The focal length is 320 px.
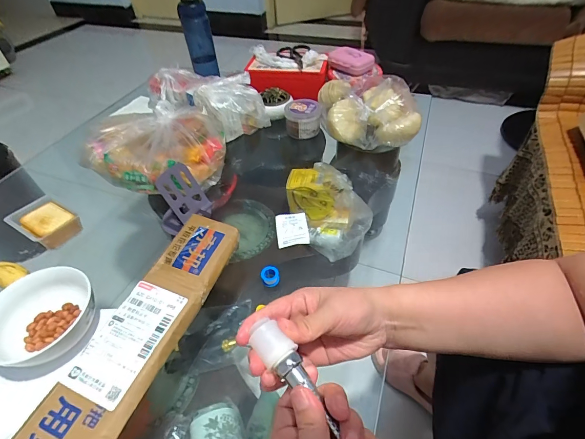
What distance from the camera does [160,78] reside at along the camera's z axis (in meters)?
0.762

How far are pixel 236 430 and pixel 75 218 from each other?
0.401 metres

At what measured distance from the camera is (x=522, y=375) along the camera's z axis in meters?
0.329

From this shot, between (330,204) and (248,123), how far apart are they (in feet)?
0.788

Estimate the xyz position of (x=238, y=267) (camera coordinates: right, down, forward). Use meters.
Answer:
(-0.113, 0.102, 0.685)

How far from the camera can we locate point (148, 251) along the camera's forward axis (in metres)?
1.073

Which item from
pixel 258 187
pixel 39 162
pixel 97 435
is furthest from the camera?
pixel 39 162

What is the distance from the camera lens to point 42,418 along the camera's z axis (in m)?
0.312

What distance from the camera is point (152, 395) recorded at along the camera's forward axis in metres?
0.517

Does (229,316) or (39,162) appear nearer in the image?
(229,316)

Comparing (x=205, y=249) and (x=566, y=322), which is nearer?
(x=566, y=322)

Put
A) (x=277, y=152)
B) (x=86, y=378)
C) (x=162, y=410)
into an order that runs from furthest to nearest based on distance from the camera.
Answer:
(x=277, y=152) → (x=162, y=410) → (x=86, y=378)

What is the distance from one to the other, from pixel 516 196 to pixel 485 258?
0.239 m

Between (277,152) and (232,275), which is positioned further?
(277,152)

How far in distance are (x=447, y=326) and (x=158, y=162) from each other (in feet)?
1.639

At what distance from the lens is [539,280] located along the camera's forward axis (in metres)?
0.309

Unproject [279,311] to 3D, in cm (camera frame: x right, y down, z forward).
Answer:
(-1.2, 8.1, 28.6)

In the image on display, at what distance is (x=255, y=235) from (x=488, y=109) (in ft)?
5.136

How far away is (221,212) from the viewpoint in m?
0.807

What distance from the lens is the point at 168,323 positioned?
37.1 centimetres

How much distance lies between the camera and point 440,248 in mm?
1472

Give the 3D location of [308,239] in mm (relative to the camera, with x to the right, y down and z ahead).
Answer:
(24, 31, 500)

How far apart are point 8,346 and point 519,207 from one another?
1024 millimetres
